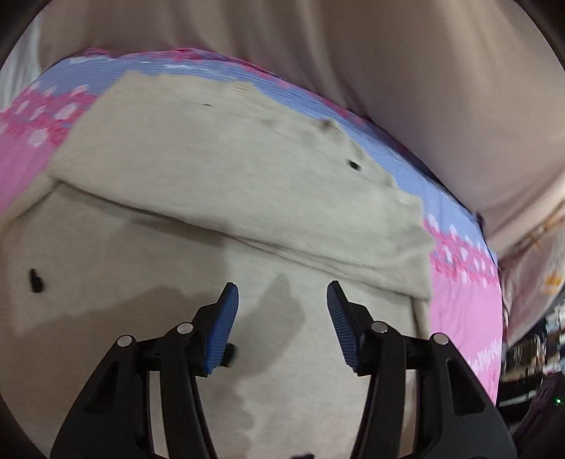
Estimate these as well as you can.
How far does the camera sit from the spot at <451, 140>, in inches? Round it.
12
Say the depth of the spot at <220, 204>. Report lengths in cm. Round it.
16
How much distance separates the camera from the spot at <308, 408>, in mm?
123
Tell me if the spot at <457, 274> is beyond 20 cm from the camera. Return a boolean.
True
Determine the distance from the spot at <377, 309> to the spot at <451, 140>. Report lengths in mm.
381
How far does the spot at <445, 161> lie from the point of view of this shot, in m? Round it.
0.37
